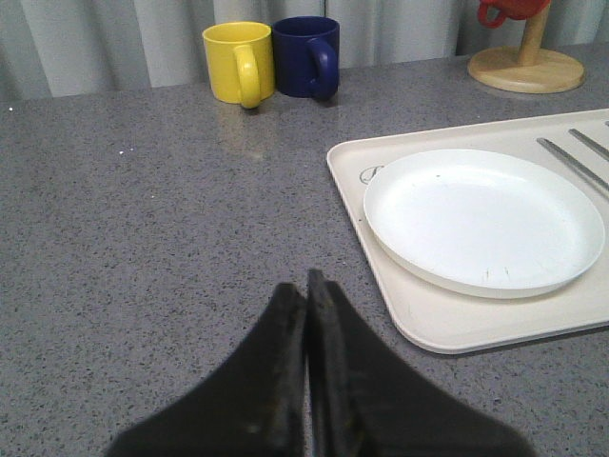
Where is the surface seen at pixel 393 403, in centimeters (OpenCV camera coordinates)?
(1.3, 2.8, 6.7)

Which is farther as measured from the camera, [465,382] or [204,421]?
[465,382]

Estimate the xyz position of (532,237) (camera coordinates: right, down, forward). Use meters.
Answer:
(0.186, 0.025, 0.386)

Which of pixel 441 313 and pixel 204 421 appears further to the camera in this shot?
pixel 441 313

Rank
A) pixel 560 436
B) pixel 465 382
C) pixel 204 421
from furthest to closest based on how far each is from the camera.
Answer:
1. pixel 465 382
2. pixel 560 436
3. pixel 204 421

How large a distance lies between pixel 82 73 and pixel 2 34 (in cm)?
10.8

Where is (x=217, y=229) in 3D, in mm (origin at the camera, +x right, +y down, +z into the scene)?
(-78, 20, 413)

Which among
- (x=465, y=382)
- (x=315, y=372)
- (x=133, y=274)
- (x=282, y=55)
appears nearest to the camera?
(x=315, y=372)

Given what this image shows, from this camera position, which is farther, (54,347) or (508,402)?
(54,347)

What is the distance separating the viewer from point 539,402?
27.6 cm

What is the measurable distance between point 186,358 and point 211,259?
9.3 centimetres

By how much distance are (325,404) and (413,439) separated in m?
0.03

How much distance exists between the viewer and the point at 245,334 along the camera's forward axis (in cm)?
32.2

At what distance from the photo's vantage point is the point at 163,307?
13.57 inches

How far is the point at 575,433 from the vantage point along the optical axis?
10.24 inches

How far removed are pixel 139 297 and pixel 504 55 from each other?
2.005ft

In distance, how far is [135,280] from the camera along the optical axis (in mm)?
367

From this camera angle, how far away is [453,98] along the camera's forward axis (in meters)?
0.61

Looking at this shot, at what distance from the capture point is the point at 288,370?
8.0cm

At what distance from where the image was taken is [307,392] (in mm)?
254

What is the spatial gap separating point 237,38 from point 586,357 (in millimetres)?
541

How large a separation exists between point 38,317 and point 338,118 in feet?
1.26

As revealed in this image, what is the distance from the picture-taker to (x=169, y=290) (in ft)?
1.17
